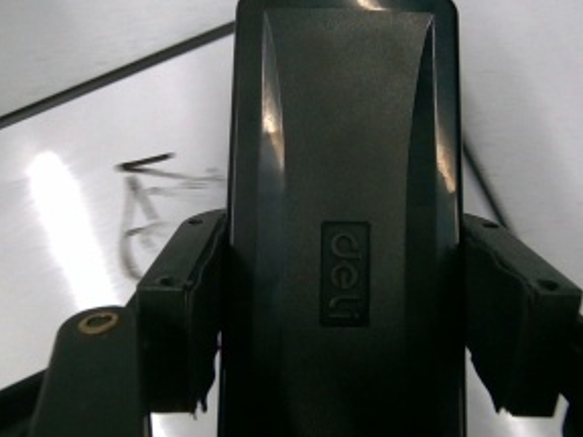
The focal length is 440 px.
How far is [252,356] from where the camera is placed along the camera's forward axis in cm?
7.6

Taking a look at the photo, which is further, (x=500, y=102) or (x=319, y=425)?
(x=500, y=102)

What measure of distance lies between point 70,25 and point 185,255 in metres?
0.095

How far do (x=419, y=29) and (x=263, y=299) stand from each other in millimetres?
58

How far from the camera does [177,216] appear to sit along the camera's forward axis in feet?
0.390

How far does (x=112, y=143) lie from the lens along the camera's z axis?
0.395 ft

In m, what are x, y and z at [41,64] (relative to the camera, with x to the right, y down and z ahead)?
(-0.072, -0.044, 0.125)

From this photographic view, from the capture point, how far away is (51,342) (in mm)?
115

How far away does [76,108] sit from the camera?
0.121 metres

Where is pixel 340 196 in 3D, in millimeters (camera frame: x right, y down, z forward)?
(9, -4, 79)

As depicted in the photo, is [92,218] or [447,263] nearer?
[447,263]

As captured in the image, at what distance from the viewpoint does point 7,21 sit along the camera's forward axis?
126 mm

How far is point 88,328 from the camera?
59 mm

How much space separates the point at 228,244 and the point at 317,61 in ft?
0.123

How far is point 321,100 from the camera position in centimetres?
8.1

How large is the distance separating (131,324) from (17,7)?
4.60 inches

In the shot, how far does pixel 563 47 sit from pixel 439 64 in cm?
8.0

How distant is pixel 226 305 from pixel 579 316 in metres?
0.055

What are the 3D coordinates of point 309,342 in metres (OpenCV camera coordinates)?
(0.003, 0.021, 0.076)

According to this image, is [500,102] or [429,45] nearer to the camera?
[429,45]

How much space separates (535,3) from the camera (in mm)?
134
